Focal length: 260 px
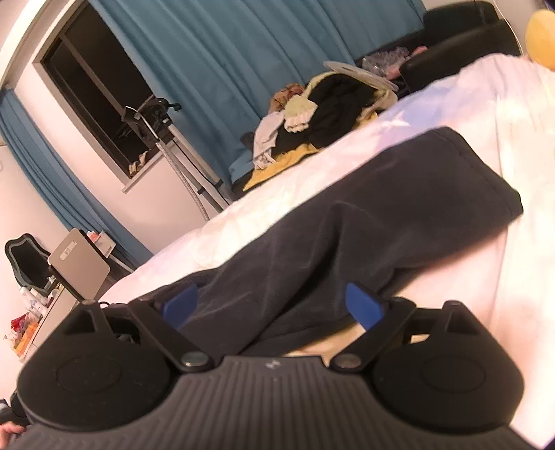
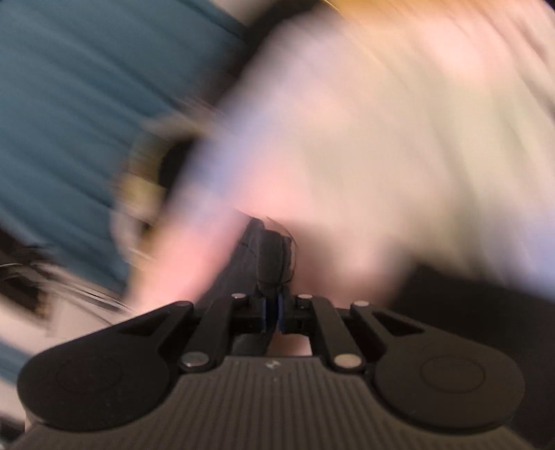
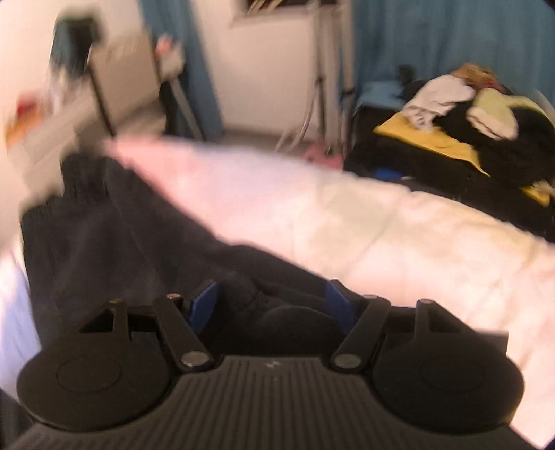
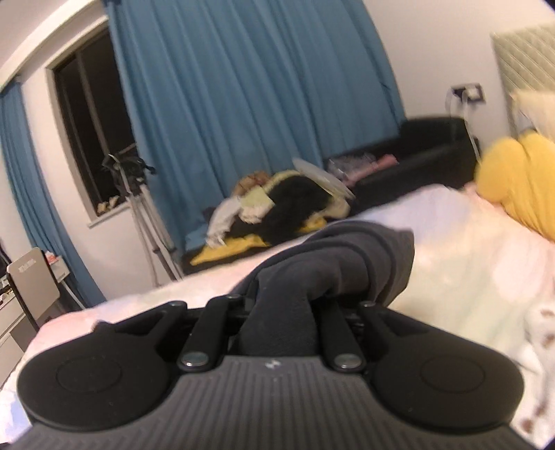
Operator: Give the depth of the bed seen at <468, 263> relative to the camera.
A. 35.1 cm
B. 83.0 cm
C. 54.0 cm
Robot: A.
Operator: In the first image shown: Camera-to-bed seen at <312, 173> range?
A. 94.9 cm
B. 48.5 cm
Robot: B.
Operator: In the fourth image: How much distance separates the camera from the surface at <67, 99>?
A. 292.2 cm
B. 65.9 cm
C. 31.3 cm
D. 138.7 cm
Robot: D.
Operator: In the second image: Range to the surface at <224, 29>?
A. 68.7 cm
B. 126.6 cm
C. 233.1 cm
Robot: B.
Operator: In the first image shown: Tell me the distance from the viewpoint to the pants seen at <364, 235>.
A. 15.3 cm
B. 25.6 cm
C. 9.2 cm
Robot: B.
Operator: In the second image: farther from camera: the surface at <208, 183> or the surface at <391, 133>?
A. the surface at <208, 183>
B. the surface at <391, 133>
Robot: A.
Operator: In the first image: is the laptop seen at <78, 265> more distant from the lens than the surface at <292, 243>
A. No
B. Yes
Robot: B.
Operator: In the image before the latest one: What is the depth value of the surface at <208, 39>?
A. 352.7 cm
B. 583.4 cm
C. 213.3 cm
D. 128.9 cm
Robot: D.
